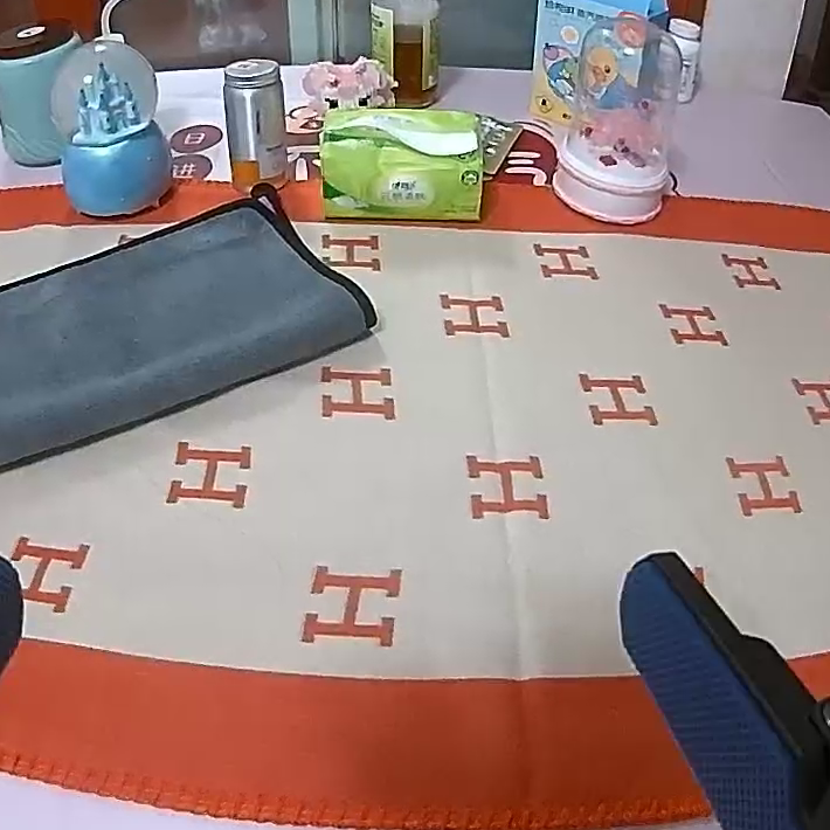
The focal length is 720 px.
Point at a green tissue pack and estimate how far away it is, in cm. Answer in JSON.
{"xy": [403, 164], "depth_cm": 56.2}
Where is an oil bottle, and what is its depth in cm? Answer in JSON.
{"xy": [403, 26], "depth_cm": 69.4}
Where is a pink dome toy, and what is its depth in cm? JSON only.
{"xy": [615, 125], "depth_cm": 55.3}
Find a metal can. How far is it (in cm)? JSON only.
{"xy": [254, 122], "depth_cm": 60.0}
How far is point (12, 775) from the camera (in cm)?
28.9
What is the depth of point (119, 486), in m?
0.417
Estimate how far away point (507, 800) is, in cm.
27.8
